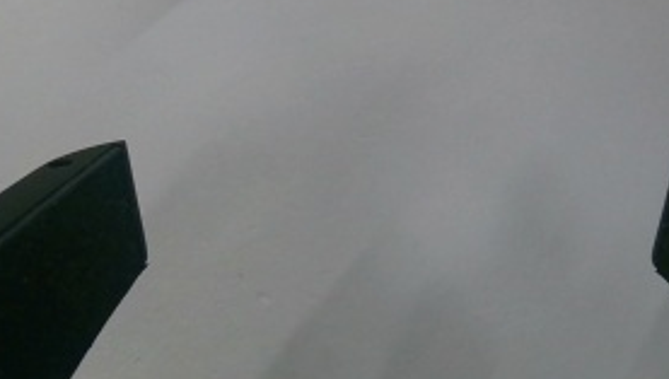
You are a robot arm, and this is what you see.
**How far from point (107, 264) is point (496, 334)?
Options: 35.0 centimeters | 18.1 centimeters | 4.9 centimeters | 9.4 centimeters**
9.4 centimeters

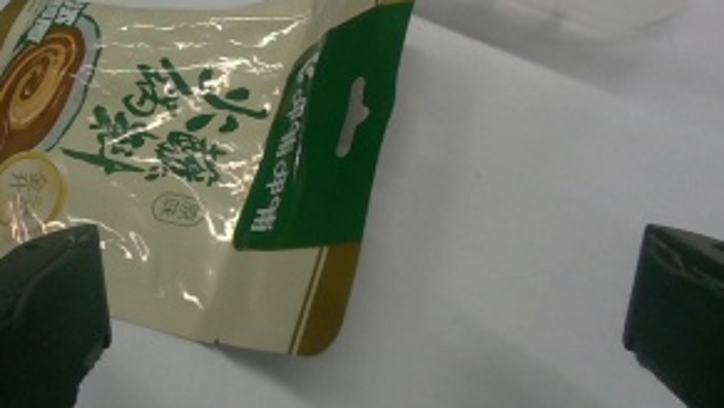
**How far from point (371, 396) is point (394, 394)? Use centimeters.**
0.6 centimeters

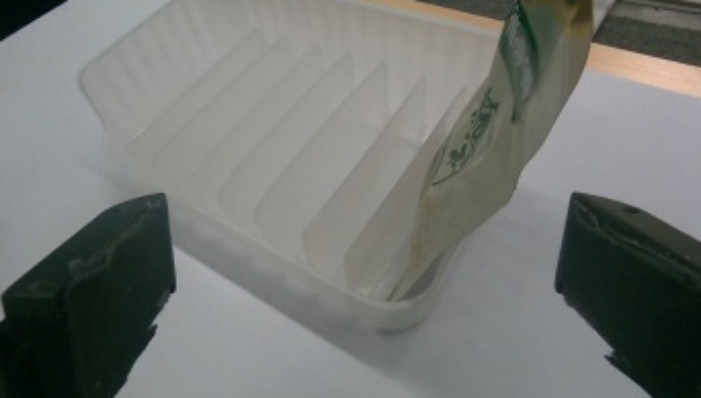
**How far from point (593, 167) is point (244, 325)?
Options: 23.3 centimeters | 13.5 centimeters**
23.3 centimeters

